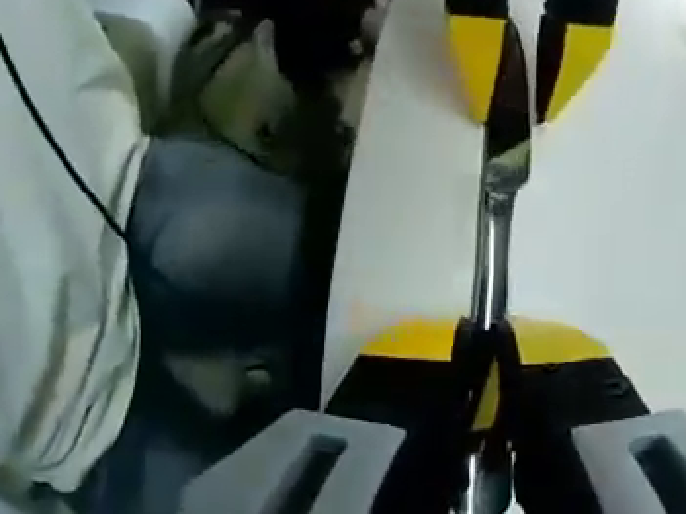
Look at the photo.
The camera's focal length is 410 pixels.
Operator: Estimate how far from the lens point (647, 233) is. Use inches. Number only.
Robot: 5.4
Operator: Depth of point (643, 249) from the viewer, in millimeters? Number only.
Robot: 134
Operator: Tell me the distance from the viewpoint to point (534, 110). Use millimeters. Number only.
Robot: 147
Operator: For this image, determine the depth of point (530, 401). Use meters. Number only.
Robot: 0.070
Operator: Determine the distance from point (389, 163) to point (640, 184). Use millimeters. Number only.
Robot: 110
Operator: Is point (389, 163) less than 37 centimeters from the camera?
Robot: yes
